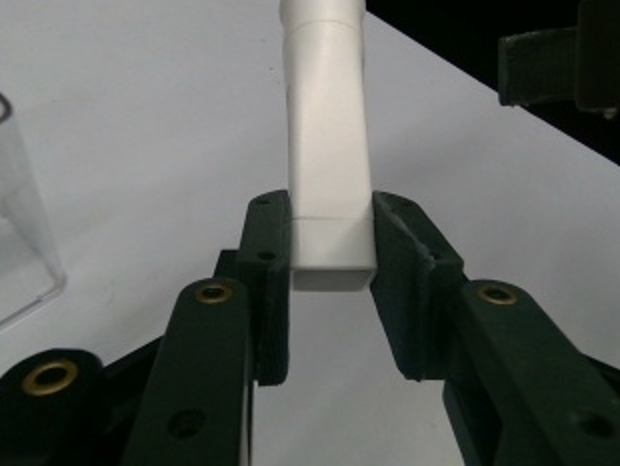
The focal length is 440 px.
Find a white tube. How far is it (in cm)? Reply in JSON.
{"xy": [323, 11], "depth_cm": 10.8}
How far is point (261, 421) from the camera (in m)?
0.16
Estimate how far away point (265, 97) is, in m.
0.28
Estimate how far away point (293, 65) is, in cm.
10.4
